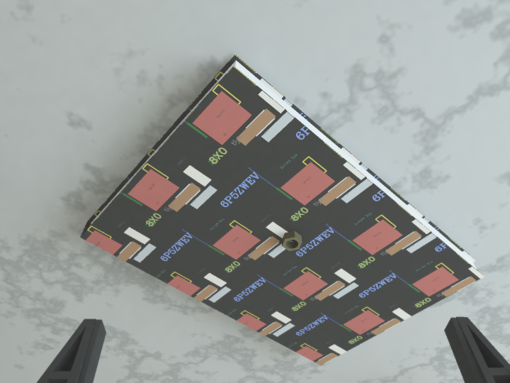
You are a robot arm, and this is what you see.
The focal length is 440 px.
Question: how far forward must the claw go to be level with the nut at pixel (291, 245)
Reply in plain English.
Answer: Looks like 9.8 centimeters.

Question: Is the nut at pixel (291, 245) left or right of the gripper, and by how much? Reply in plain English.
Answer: Something like 1.6 centimeters to the right.

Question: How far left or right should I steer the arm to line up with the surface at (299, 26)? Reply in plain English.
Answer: 1.5 centimeters to the right, more or less.

